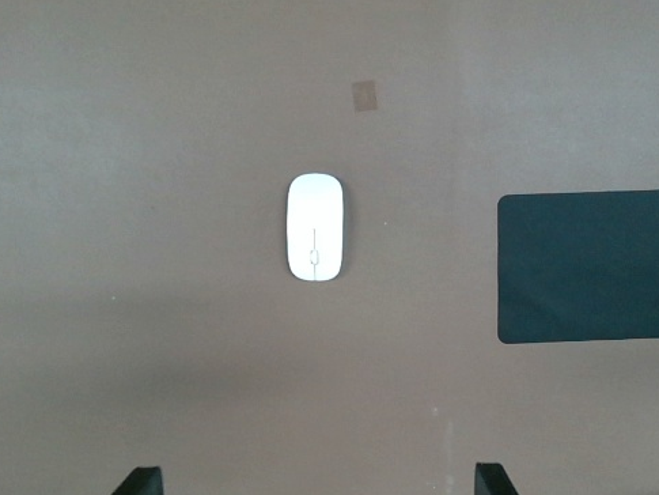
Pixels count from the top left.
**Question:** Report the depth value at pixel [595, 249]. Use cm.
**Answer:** 55 cm

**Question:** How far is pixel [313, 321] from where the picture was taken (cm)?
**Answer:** 57 cm

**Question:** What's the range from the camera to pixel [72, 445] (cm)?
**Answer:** 60 cm

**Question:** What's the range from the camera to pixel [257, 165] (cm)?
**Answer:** 56 cm

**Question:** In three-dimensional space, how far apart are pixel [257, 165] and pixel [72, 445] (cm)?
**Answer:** 38 cm

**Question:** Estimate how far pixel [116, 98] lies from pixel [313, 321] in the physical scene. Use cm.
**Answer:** 31 cm

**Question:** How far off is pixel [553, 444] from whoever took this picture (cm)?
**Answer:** 57 cm

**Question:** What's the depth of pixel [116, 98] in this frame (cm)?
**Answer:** 56 cm

